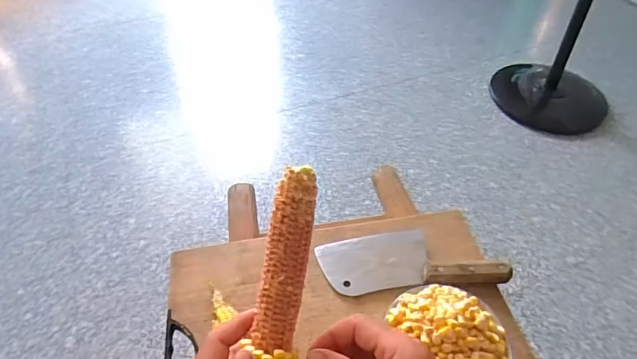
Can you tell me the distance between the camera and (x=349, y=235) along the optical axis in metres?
0.587

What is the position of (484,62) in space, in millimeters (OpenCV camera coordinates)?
(559, -394, 1467)

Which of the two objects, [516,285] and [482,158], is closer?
[516,285]

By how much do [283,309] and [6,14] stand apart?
205.5 cm

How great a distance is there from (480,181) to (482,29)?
74.9 cm

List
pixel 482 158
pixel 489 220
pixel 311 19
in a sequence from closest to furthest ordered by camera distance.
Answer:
pixel 489 220, pixel 482 158, pixel 311 19

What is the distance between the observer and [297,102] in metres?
1.358

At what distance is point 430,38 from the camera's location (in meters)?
1.563

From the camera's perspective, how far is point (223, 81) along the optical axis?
1433 millimetres

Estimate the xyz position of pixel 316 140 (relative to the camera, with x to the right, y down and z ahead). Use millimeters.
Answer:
(-6, -112, 1246)

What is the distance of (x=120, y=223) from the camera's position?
1048 mm

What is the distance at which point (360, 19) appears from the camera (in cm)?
168.1

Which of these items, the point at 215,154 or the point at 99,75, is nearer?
the point at 215,154

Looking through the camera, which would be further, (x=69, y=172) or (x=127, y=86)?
(x=127, y=86)

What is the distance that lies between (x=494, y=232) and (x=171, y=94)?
1.035 m

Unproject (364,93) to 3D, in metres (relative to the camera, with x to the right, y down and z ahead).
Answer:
(0.147, -0.273, 1.383)

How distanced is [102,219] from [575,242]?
43.97 inches

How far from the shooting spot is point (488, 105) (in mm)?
1320

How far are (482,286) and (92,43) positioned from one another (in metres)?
1.607

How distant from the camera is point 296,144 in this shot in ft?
4.045

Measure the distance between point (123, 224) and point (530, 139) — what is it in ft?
3.611

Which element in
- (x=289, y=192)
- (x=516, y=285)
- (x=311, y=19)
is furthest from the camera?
(x=311, y=19)

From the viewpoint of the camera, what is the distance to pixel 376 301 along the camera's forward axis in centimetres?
50.8
